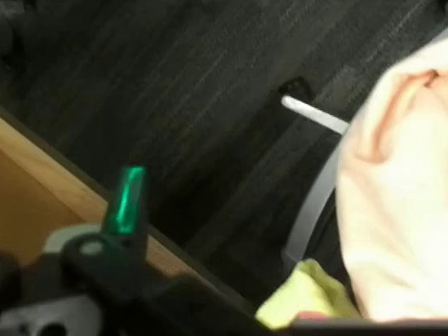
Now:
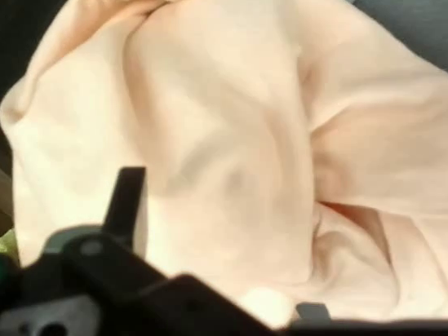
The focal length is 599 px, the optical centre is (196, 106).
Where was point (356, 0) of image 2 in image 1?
out of view
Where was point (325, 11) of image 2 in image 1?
out of view
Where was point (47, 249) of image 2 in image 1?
on the gripper
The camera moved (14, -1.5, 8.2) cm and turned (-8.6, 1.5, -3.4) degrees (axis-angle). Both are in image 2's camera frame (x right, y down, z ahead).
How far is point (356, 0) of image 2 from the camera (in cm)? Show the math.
In image 1: out of view, so can't triangulate
Depth ≈ 21.4 cm
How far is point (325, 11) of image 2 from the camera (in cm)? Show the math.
In image 1: out of view, so can't triangulate
Depth ≈ 20.1 cm
